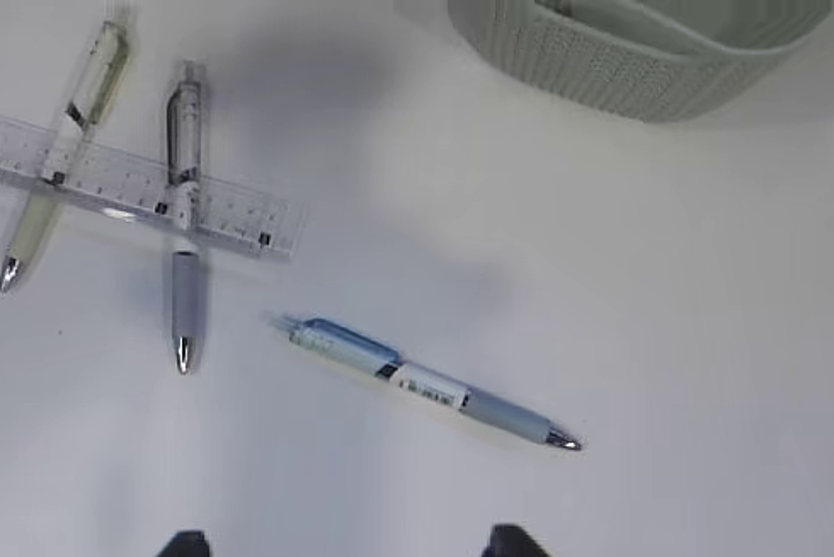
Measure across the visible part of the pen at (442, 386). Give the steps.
Physical span ≈ 14.8 cm
Edge pixels: (276, 317), (581, 445)
Span in pixels = √((581 - 276)² + (445 - 317)²) = 331 px
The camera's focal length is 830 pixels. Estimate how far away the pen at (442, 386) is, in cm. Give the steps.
Depth = focal length · physical span / span in pixels = 830 · 14.8 / 331 = 37.1 cm
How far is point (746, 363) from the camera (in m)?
0.377
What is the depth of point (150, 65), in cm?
40.6
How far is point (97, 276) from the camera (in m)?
0.391
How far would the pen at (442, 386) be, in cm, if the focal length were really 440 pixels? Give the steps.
Depth = focal length · physical span / span in pixels = 440 · 14.8 / 331 = 19.7 cm
